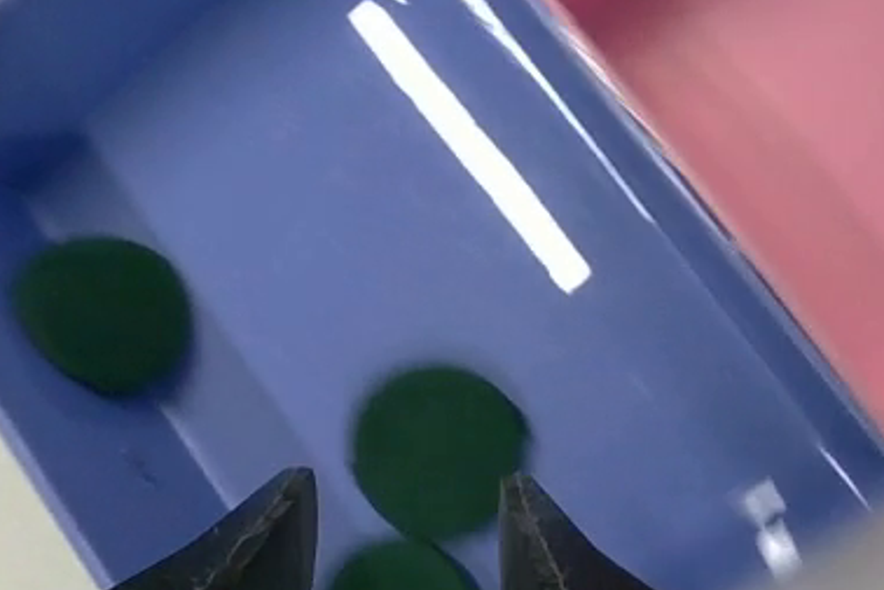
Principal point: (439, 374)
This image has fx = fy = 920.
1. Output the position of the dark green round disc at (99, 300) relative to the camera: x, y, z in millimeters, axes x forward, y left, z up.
273, 101, 22
